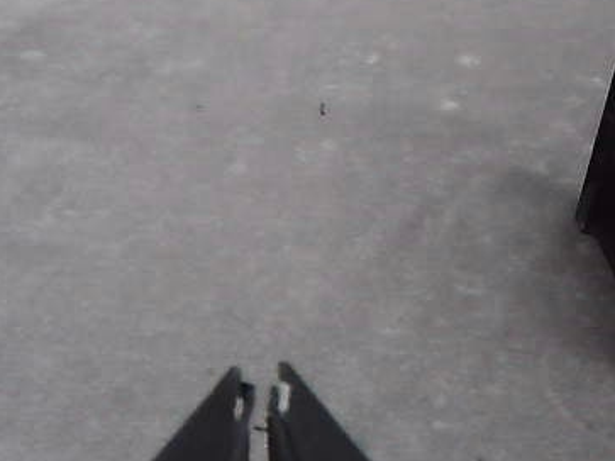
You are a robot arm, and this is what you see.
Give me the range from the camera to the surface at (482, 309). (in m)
Its depth is about 0.318 m.

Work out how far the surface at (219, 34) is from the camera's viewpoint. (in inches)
About 22.3 in.

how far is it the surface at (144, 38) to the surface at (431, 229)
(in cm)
~30.1 cm

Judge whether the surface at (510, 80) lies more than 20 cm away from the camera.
Yes.

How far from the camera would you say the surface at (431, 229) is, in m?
About 0.363 m.

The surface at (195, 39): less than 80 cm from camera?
Yes.

